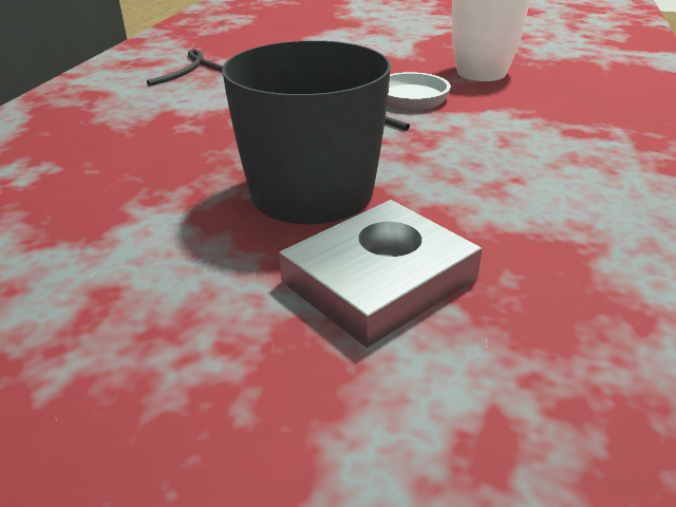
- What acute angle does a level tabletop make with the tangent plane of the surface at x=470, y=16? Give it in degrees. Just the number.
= 87
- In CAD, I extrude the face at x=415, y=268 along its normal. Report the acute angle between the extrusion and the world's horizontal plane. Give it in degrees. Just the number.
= 90
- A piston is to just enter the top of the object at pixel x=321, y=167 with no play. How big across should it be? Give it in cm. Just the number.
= 8
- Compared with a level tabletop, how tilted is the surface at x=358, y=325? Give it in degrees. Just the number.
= 90
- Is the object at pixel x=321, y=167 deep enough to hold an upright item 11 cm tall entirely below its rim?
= Nope
